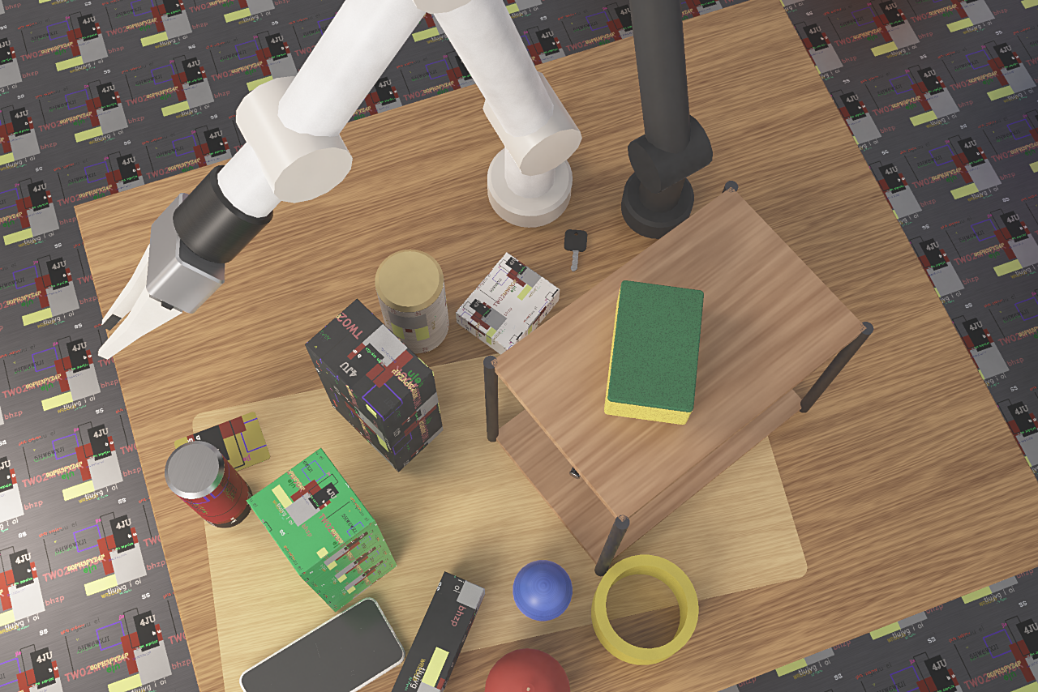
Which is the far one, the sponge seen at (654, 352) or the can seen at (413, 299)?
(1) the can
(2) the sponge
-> 1
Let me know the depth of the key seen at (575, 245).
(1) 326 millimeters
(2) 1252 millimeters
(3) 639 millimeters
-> 2
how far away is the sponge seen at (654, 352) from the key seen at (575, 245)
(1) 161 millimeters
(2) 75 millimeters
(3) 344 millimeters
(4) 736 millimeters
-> 3
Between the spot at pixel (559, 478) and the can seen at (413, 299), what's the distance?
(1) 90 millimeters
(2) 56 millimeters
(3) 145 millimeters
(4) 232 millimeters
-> 4
